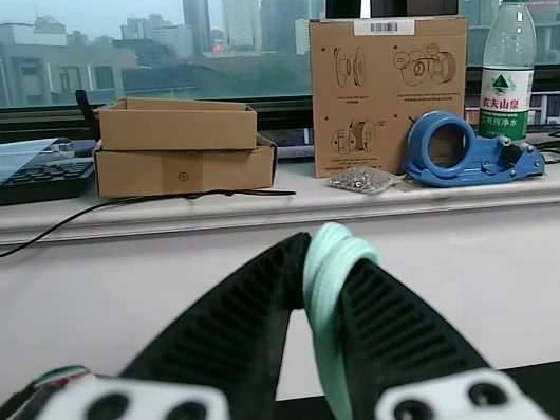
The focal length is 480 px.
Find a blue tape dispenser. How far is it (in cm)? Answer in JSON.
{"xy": [464, 149], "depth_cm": 40.8}
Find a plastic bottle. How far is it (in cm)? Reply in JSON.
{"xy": [509, 67], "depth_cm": 41.7}
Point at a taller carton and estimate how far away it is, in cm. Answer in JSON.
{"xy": [388, 94], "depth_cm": 41.1}
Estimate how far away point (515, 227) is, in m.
0.394
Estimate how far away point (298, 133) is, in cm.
55.9
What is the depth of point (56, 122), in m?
0.576
